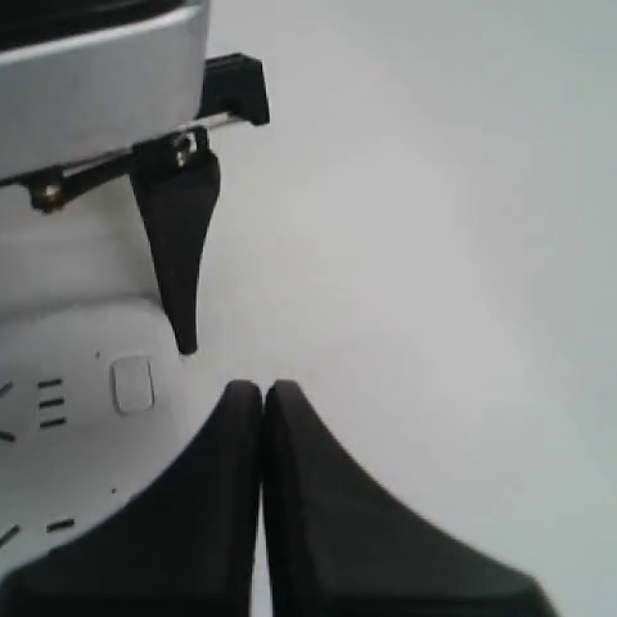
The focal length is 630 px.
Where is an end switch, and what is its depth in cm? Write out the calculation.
Pixel: (134, 383)
Edges: (130, 356), (134, 413)
Span in the image = √((134 − 130)² + (413 − 356)²) = 57 px
Physical span ≈ 1.9 cm
Distance = focal length × physical span ÷ span in the image = 630 × 1.9 ÷ 57 = 21.0 cm
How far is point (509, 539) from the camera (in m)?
0.22
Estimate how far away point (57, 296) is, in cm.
25.1
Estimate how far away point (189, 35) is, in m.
0.10
